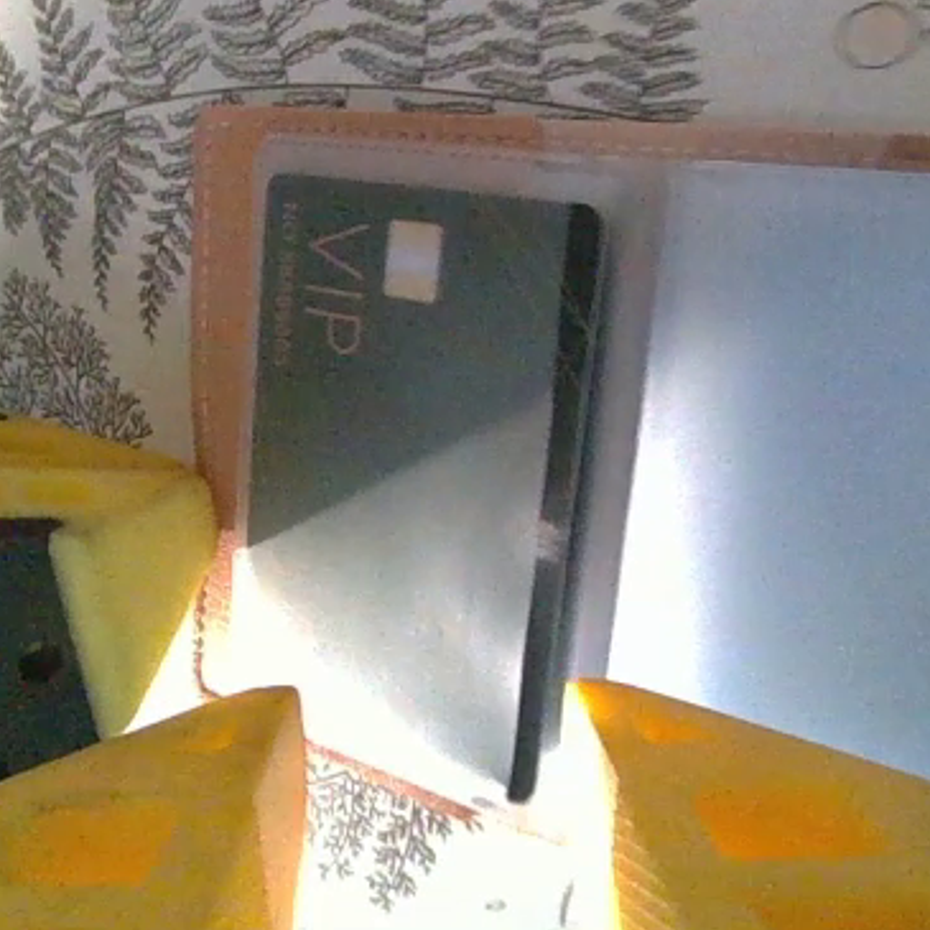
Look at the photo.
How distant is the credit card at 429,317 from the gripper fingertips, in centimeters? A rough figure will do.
6 centimeters
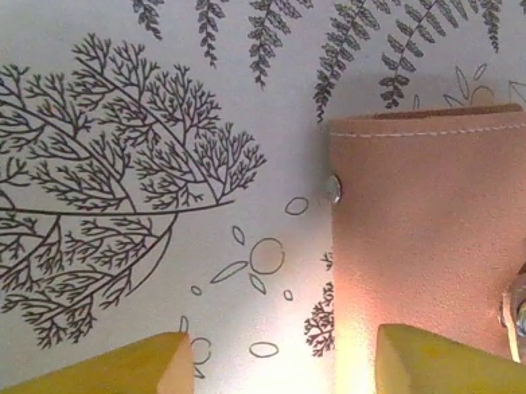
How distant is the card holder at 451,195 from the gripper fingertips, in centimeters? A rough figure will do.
5 centimeters
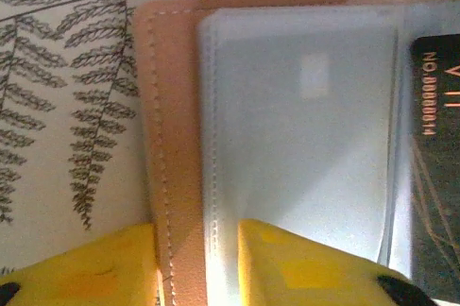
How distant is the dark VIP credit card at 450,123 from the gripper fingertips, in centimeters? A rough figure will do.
8 centimeters
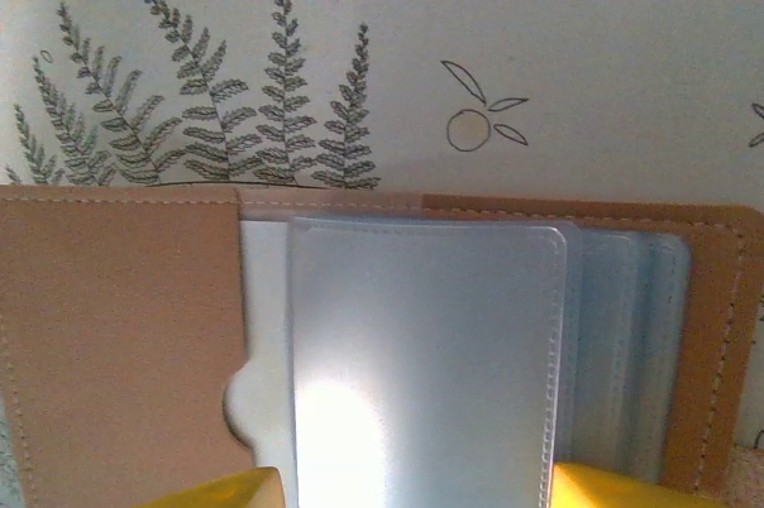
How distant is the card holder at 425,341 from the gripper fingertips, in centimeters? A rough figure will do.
3 centimeters
